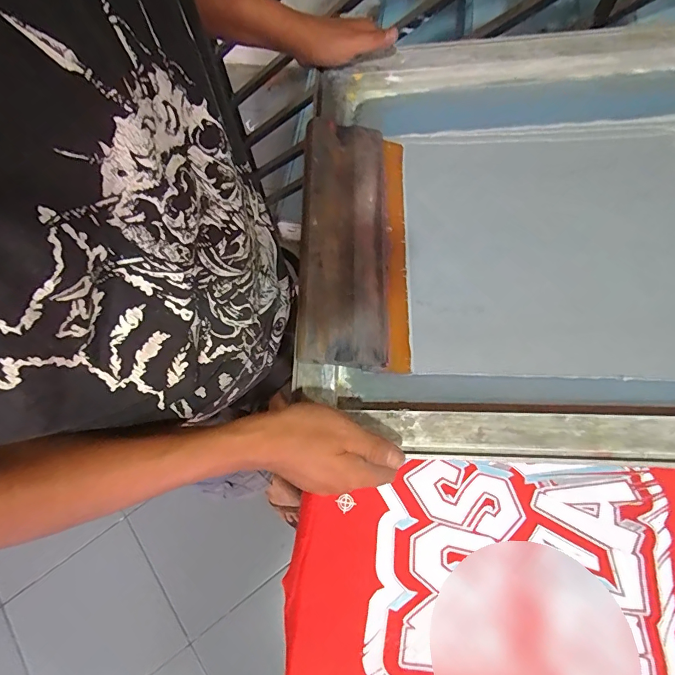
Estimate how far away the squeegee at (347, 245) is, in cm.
43.2
